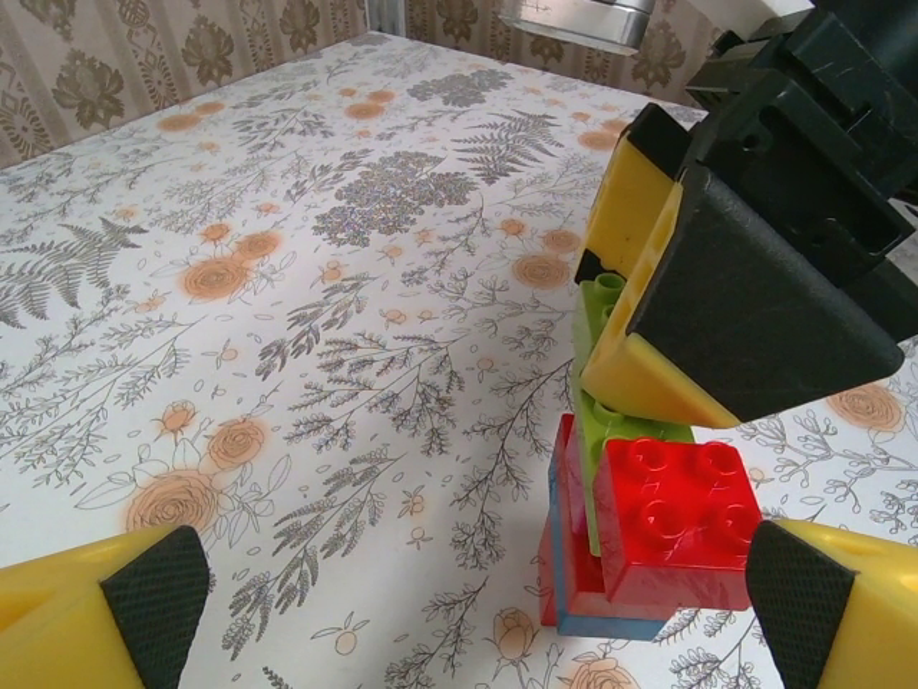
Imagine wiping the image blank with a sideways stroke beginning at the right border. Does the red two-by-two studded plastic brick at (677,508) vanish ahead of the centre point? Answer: yes
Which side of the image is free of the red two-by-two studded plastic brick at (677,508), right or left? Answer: left
